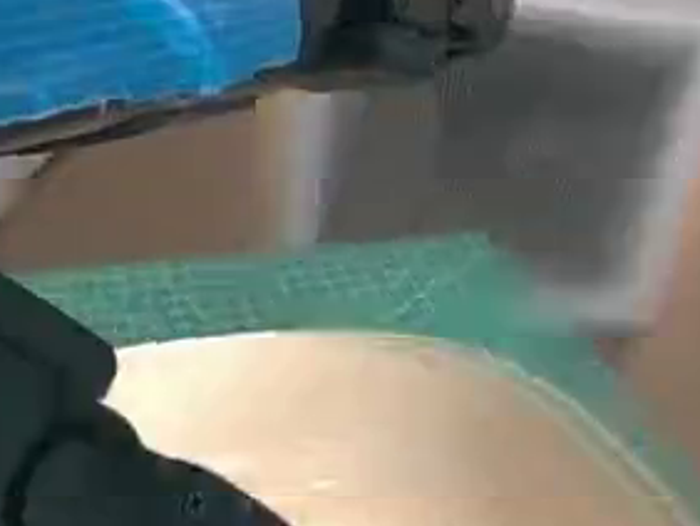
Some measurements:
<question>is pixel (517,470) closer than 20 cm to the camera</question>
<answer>No</answer>
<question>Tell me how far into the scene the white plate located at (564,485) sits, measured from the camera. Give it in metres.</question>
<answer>Approximately 0.290 m</answer>
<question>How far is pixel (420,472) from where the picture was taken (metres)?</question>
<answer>Approximately 0.308 m</answer>
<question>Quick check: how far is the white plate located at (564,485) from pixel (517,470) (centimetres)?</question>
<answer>Approximately 1.5 cm</answer>
